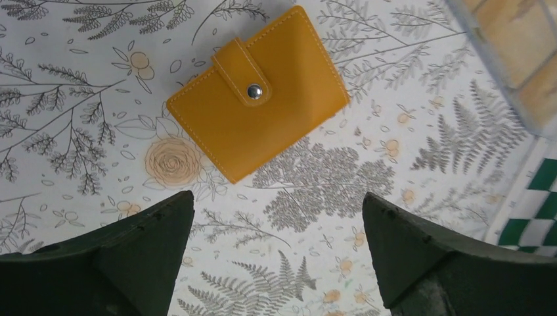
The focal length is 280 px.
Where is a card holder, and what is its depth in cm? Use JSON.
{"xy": [269, 91], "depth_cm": 18.1}
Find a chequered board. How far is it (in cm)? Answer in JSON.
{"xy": [529, 232], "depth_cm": 33.4}
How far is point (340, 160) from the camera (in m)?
0.237
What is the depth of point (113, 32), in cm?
16.6
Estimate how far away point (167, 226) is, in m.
0.115
